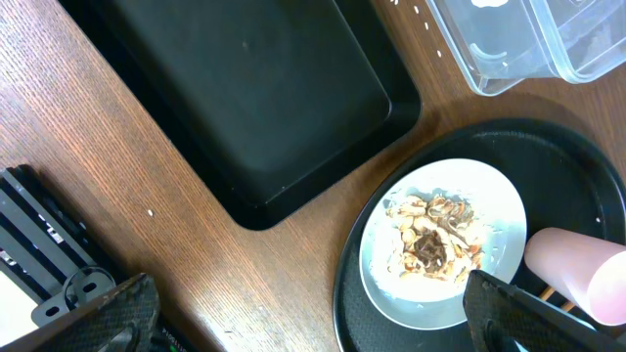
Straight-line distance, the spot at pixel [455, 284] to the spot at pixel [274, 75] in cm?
roughly 29.4 cm

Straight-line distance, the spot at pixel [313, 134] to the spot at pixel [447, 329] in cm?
roughly 27.7 cm

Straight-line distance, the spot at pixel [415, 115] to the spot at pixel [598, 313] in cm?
roughly 24.9 cm

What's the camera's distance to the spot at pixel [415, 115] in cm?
roughly 27.7 cm

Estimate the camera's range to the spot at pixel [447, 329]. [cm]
roughly 36.9 cm

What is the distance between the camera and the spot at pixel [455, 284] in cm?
roughly 35.3 cm

